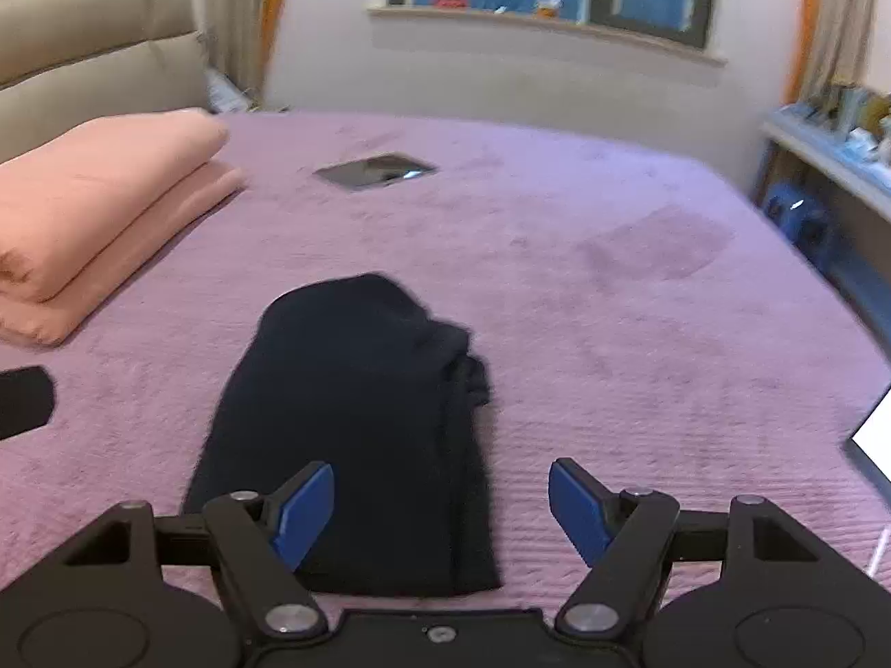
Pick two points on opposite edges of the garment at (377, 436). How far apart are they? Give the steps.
True size ~ 24.5 cm
Endpoints: (204, 446), (473, 431)
Size in pixels = sqrt((473 - 204)**2 + (446 - 431)**2) = 269 px
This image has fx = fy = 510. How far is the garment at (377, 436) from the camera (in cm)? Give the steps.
Depth = focal length * true size / size in pixels = 510 * 24.5 / 269 = 46.4 cm
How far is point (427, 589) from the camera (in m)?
0.36
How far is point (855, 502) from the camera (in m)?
0.44
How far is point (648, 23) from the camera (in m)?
1.91
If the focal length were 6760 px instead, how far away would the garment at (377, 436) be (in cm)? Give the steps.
Depth = focal length * true size / size in pixels = 6760 * 24.5 / 269 = 615.7 cm
